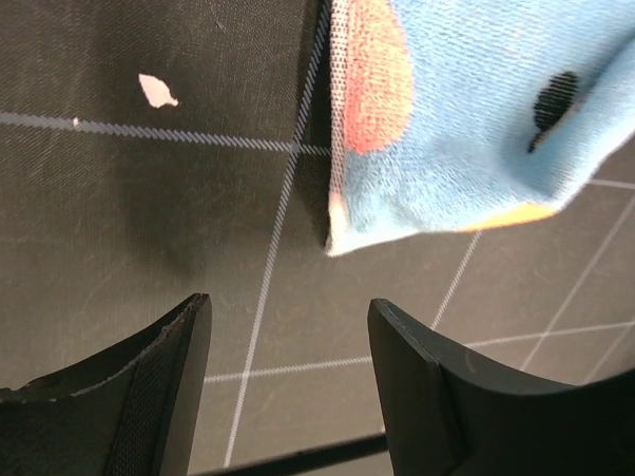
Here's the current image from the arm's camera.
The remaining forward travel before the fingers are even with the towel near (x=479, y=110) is 2.4 inches.
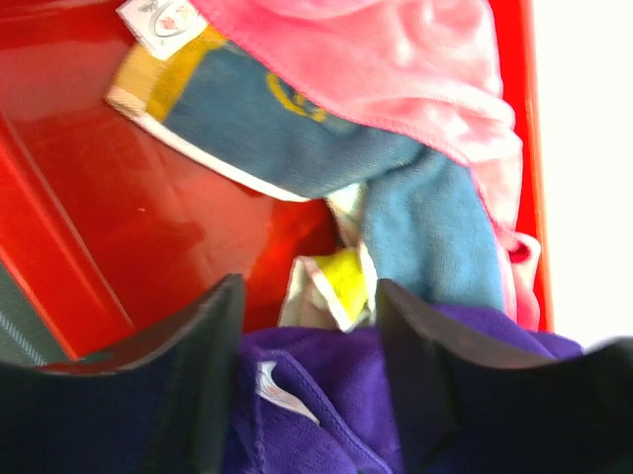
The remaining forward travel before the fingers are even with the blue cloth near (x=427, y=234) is 2.3 inches.
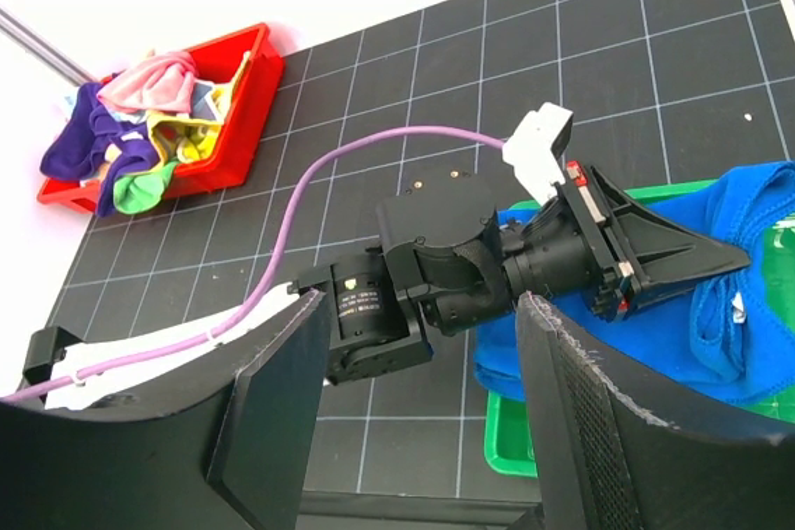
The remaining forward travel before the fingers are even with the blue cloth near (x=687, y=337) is 4.0 inches.
